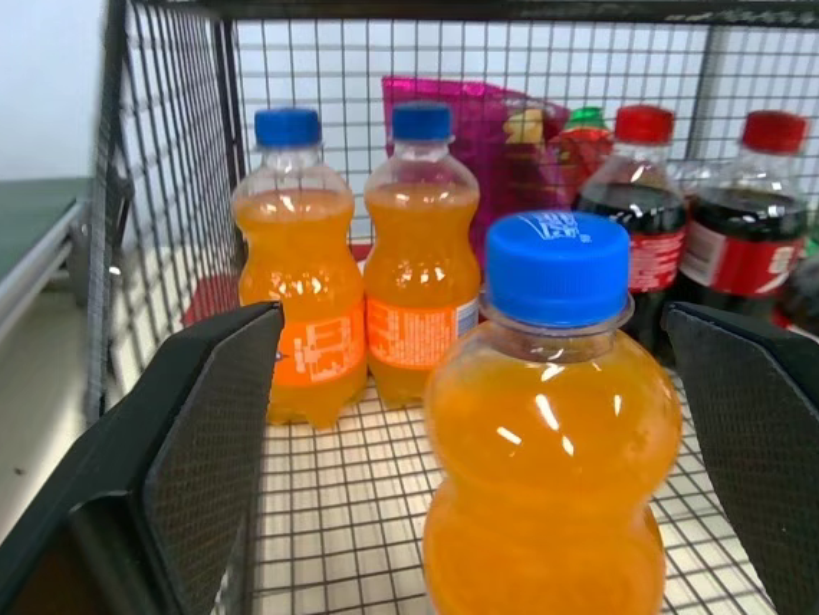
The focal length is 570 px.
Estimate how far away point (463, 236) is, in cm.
28.5
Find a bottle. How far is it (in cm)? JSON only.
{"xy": [549, 414], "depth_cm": 11.3}
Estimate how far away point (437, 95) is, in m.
0.422
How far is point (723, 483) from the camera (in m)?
0.083
